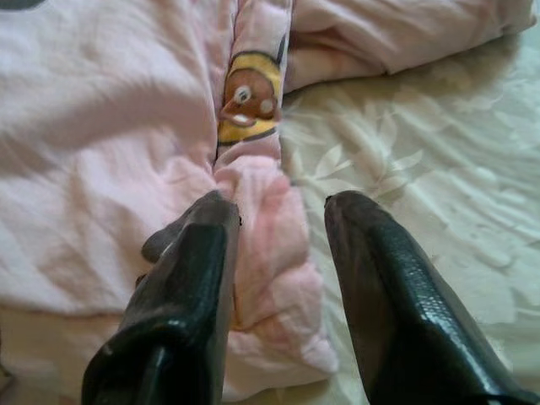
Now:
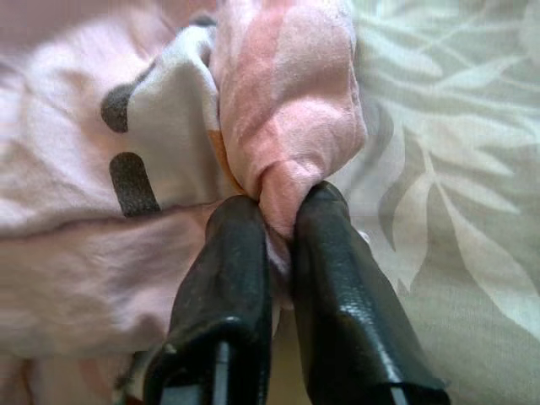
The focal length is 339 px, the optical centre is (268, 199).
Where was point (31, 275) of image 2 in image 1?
[66, 341]
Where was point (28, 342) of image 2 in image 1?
[40, 381]
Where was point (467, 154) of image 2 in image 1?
hidden
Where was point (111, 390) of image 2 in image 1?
out of view
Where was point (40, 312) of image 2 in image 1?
[62, 365]
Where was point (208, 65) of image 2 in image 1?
hidden
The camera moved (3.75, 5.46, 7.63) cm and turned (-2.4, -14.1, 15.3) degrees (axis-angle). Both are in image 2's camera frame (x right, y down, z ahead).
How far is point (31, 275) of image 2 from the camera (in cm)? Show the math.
Match in image 1: (66, 341)
Lens distortion: small
With the camera's turn undone = (66, 341) rotated by (2.4, 14.1, -15.3) degrees = (204, 345)
Disparity in x = 204 - 31 = 173 px
Pixels from centre = 204 - 268 = -64 px
Depth = (focal length * move right - pixels from centre * move ahead) / disparity = (339 * 3.75 - (-64) * 7.63) / 173 = (1271.25 - (-488.32)) / 173 = 1759.57 / 173 = 10.2 cm
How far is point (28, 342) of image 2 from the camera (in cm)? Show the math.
Match in image 1: (40, 381)
Lens distortion: small
With the camera's turn undone = (40, 381) rotated by (2.4, 14.1, -15.3) degrees = (193, 382)
Disparity in x = 193 - 28 = 165 px
Pixels from centre = 193 - 268 = -75 px
Depth = (focal length * move right - pixels from centre * move ahead) / disparity = (339 * 3.75 - (-75) * 7.63) / 165 = (1271.25 - (-572.25)) / 165 = 1843.5 / 165 = 11.2 cm
